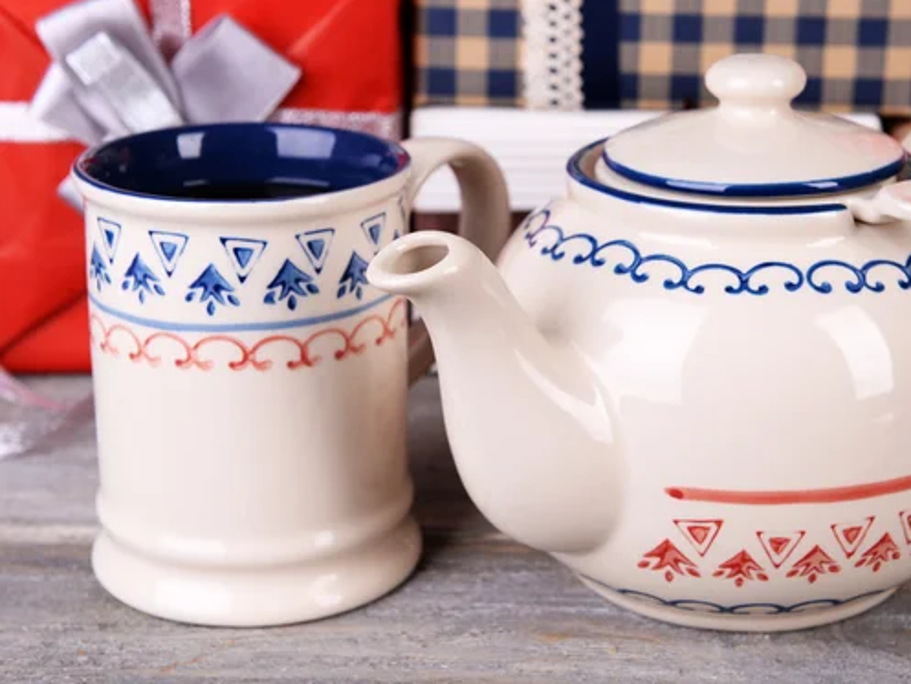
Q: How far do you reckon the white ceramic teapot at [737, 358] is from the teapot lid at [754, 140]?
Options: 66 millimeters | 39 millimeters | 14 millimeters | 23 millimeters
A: 66 millimeters
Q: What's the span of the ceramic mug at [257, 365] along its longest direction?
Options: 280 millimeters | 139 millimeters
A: 139 millimeters
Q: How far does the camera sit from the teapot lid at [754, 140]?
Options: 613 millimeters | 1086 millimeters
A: 613 millimeters
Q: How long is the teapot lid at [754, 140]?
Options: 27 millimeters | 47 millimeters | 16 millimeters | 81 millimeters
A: 81 millimeters
